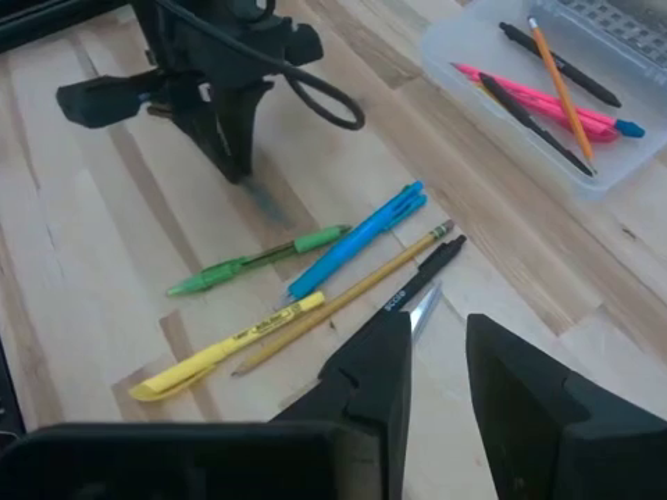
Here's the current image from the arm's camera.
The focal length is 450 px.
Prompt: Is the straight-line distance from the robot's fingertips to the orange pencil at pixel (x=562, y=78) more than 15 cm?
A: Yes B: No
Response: A: Yes

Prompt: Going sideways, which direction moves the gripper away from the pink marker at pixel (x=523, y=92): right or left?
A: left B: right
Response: A: left

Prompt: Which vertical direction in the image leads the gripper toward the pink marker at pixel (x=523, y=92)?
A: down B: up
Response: B: up

